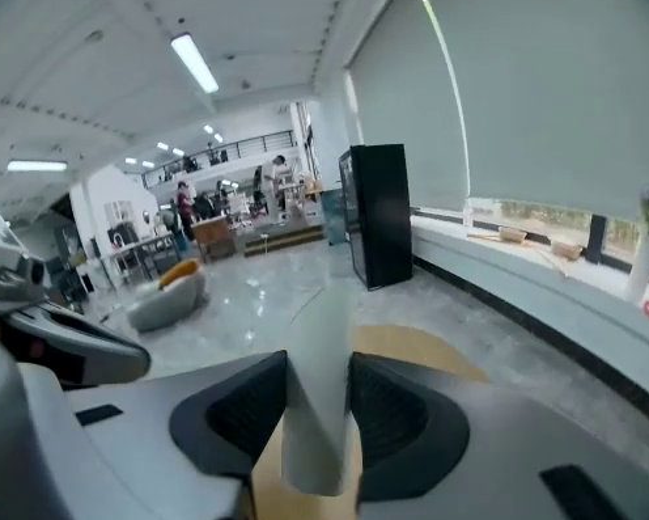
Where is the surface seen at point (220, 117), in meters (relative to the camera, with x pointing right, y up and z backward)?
(-1.846, 2.539, -2.811)

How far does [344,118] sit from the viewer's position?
2.399m

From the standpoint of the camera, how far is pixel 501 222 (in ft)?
3.377

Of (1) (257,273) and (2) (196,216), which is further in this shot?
(2) (196,216)

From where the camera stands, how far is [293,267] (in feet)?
7.507

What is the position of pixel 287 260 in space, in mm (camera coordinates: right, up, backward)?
(-503, 0, -2629)

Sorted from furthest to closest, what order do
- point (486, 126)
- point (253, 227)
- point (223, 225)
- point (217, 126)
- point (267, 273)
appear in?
point (217, 126) > point (253, 227) > point (223, 225) > point (267, 273) > point (486, 126)

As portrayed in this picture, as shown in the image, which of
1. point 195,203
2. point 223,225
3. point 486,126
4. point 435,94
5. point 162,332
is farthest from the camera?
point 195,203

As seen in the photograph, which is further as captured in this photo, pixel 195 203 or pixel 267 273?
pixel 195 203

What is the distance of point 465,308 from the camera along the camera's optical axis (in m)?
1.056

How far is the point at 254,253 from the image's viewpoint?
10.441ft

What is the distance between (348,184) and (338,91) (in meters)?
2.072

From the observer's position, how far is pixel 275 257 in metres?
2.845

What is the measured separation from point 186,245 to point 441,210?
466.8cm

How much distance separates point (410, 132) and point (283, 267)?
1.975m

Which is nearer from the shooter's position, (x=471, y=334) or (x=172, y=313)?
(x=471, y=334)

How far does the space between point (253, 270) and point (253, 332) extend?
52.74 inches

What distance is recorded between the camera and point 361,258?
1.502 meters

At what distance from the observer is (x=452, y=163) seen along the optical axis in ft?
4.016

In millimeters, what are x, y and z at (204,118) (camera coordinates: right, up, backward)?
(-2117, 2506, -2726)

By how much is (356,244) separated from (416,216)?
0.836 m

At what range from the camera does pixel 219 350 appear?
1119 millimetres

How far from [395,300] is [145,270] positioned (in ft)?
14.878
